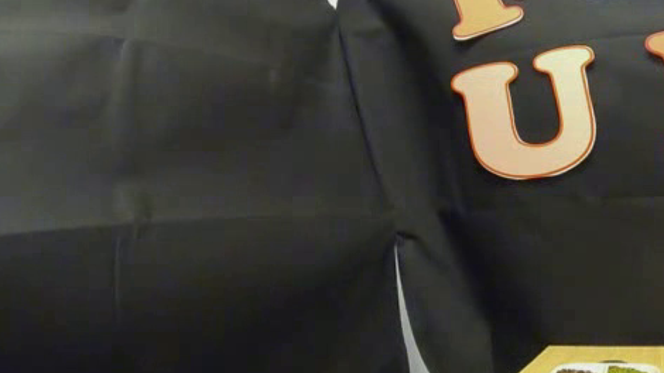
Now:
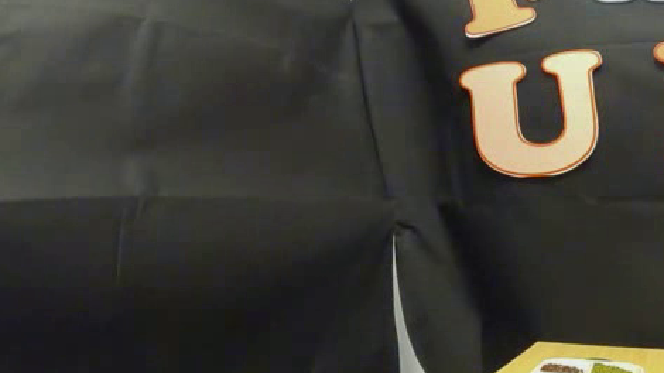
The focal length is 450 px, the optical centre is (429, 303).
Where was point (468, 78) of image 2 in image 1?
[460, 81]
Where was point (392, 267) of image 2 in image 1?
[395, 279]
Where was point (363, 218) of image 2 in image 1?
[363, 230]
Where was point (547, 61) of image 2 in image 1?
[539, 59]
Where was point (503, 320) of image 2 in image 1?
[512, 325]
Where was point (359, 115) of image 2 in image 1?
[351, 125]
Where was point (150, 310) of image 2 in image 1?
[152, 337]
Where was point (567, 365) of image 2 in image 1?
[581, 370]
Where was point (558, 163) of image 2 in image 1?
[558, 162]
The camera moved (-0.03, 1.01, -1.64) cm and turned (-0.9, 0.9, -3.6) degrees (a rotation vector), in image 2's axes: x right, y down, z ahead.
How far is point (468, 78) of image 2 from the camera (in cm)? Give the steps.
In image 1: (460, 81)
Lens distortion: too large to triangulate
Depth ≈ 90.8 cm
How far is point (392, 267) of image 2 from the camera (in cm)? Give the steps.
In image 1: (395, 279)
Lens distortion: small
Corrected for the turn = (395, 279) rotated by (0.9, -0.9, 3.6) degrees = (390, 270)
Disparity in y = 270 − 267 = 3 px, too small to triangulate
Depth ≈ 107.6 cm
